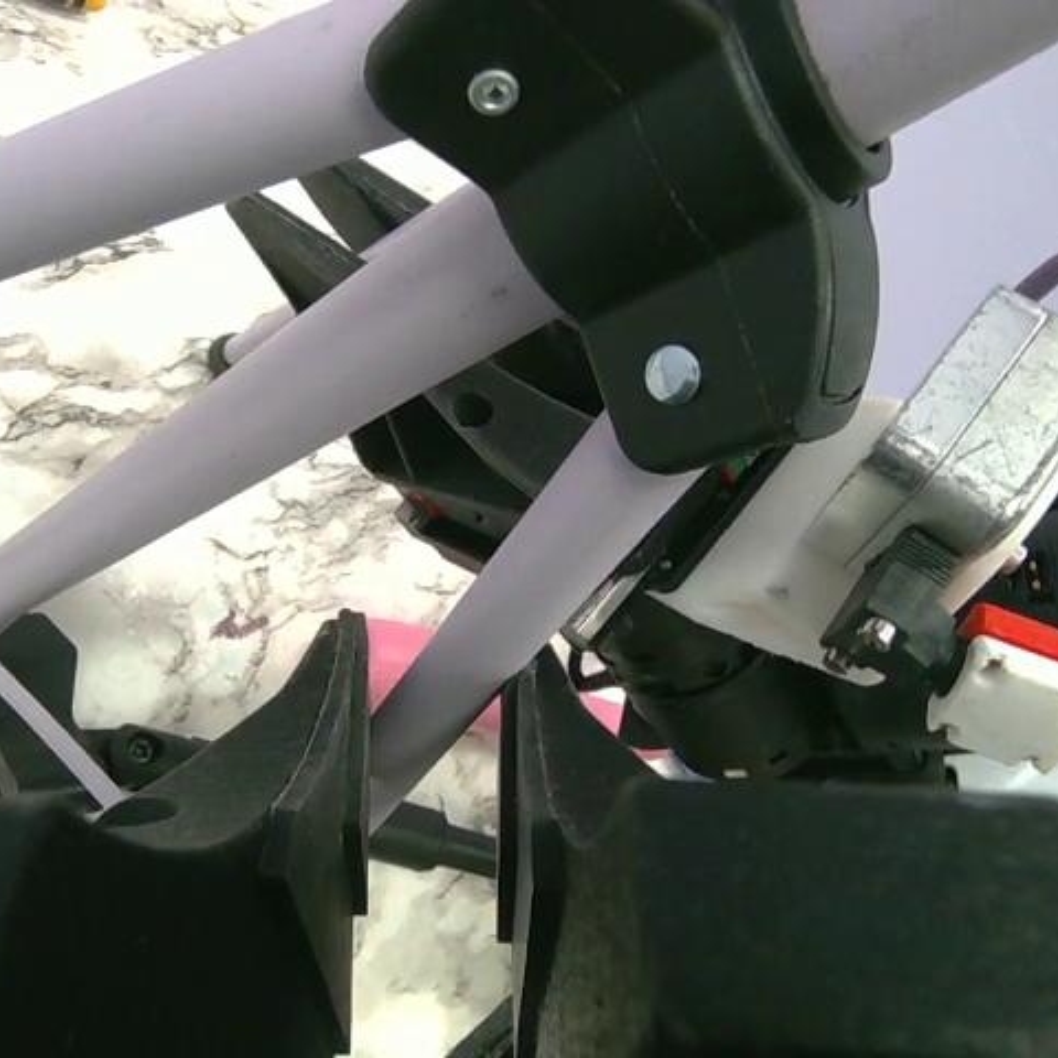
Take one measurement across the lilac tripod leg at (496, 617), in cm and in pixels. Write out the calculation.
Physical size ≈ 1.4 cm
Edges: (468, 592), (537, 654)
Size in pixels = √((537 - 468)² + (654 - 592)²) = 93 px
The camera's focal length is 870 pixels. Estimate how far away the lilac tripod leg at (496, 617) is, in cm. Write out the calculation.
Depth = focal length × physical size / size in pixels = 870 × 1.4 / 93 = 13.1 cm
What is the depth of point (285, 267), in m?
0.201
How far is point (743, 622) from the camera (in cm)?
16.6
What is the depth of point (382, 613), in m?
0.410
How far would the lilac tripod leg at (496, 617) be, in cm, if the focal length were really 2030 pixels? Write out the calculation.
Depth = focal length × physical size / size in pixels = 2030 × 1.4 / 93 = 30.6 cm
